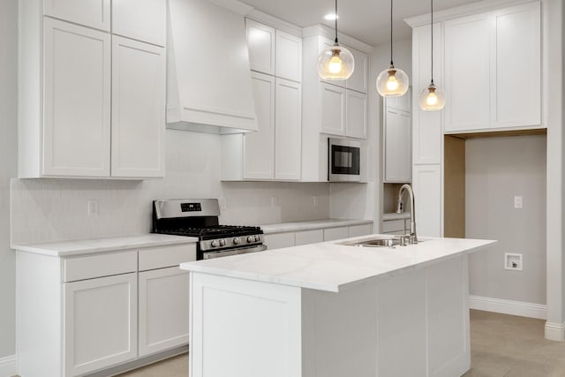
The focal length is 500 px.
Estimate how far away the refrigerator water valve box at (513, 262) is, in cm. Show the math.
Endpoints: (504, 261), (522, 261)
Real span ≈ 18.4 cm
Span in pixels = 522 - 504 = 18 px
Depth = focal length × real span / span in pixels = 500 × 18.4 / 18 = 511.1 cm
